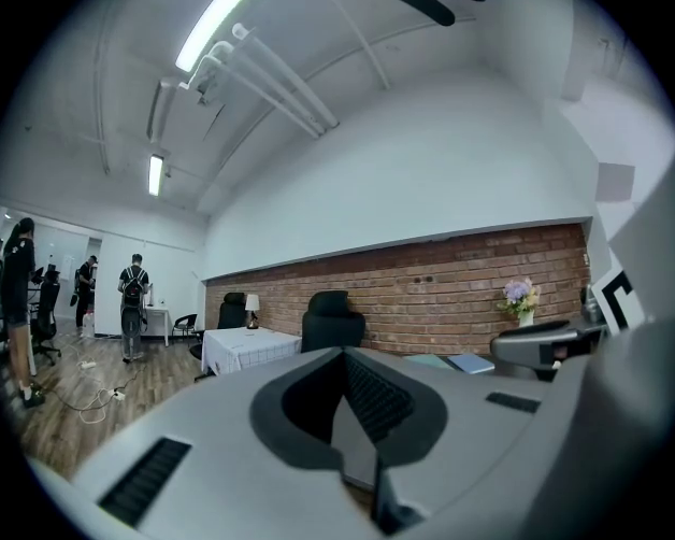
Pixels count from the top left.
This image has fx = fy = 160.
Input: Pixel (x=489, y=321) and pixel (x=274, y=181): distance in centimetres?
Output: about 233.2 cm
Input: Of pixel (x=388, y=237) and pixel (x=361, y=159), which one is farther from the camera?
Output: pixel (x=361, y=159)
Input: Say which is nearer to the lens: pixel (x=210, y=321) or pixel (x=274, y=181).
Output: pixel (x=274, y=181)
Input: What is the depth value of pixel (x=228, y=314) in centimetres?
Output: about 187.6 cm
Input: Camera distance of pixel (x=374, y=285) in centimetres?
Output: about 106.3 cm
